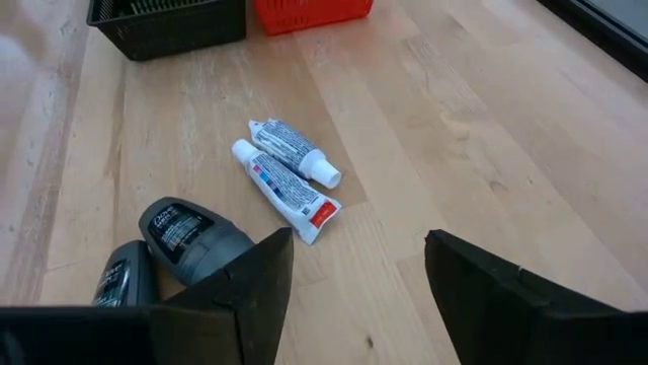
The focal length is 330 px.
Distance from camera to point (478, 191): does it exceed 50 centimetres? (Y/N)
N

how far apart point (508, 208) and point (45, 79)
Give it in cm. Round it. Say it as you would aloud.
Forty-six centimetres

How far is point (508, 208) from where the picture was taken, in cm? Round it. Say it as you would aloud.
Twenty-four centimetres

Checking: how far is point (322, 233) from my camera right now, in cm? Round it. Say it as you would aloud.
Twenty-three centimetres

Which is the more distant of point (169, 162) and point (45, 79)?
Point (45, 79)

